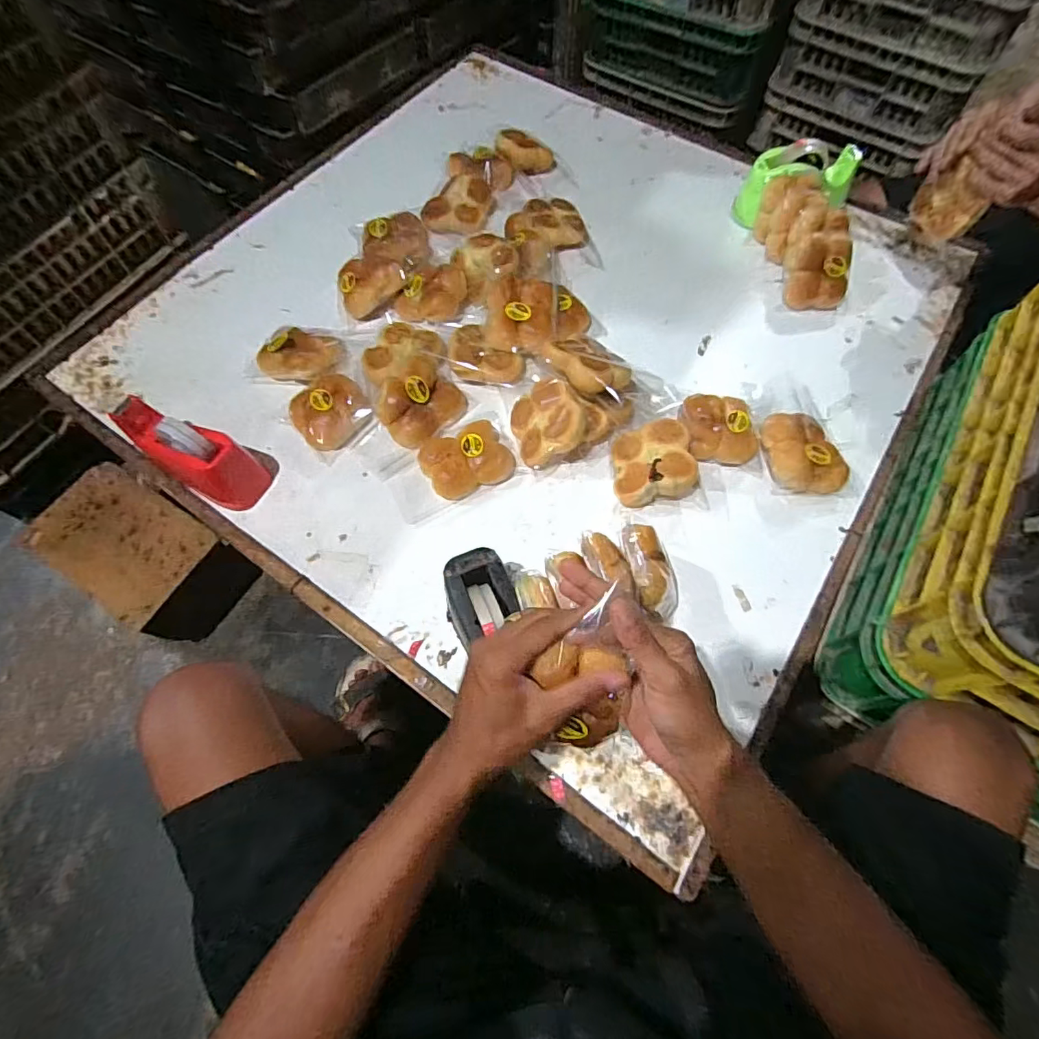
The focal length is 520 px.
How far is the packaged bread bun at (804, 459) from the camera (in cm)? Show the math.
Opposite edges: (763, 456), (842, 456)
Physical size ≈ 11.3 cm
Apparent size = 842 - 763 = 79 px
Distance = focal length · physical size / apparent size = 520 · 11.3 / 79 = 74.4 cm
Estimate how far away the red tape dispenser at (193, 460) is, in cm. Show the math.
Opposite edges: (110, 411), (266, 493)
Physical size ≈ 24.8 cm
Apparent size = √((266 - 110)² + (493 - 411)²) = 176 px
Distance = focal length · physical size / apparent size = 520 · 24.8 / 176 = 73.3 cm
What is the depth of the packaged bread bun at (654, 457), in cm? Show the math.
Opposite edges: (656, 419), (655, 501)
Physical size ≈ 11.6 cm
Apparent size = √((656 - 655)² + (501 - 419)²) = 82 px
Distance = focal length · physical size / apparent size = 520 · 11.6 / 82 = 73.6 cm
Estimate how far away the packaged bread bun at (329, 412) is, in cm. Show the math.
Opposite edges: (300, 435), (361, 389)
Physical size ≈ 11.5 cm
Apparent size = √((361 - 300)² + (435 - 389)²) = 76 px
Distance = focal length · physical size / apparent size = 520 · 11.5 / 76 = 78.7 cm
